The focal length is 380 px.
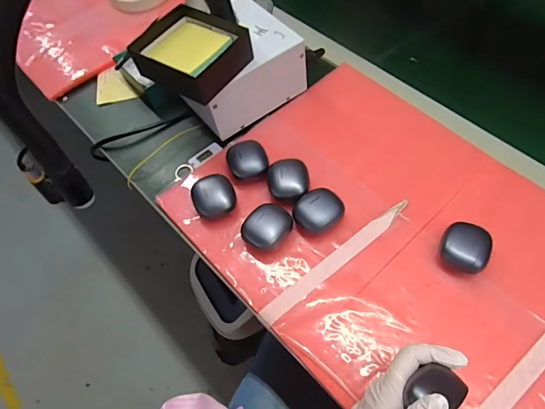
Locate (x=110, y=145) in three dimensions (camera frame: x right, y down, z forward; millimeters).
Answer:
(-231, -84, 582)

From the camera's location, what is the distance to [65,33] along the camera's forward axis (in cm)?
71.0

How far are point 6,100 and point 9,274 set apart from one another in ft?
3.901

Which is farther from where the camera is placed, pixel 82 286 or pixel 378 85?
pixel 82 286

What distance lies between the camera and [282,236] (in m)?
0.434

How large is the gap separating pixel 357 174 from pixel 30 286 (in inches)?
50.57

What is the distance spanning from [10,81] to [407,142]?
446 mm

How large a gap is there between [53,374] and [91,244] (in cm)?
40.9

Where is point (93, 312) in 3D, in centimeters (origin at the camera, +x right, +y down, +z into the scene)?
(-56.8, 34.9, 126.4)

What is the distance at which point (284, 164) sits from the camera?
47.7 cm

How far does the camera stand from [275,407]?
509mm

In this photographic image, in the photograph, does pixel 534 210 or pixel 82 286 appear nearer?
pixel 534 210

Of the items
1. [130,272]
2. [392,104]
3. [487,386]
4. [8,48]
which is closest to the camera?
[487,386]

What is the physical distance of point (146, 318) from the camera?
4.020ft

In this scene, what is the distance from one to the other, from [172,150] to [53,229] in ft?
3.356

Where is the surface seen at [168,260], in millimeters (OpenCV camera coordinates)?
(-351, 194, 1338)

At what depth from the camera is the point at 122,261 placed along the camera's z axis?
1.293 meters

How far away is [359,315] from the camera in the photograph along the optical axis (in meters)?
0.390

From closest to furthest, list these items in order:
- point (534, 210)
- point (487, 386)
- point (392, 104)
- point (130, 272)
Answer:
point (487, 386) < point (534, 210) < point (392, 104) < point (130, 272)

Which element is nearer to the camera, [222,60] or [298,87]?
[222,60]

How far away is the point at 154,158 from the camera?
1.825 feet

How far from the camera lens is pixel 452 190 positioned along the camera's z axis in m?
0.456
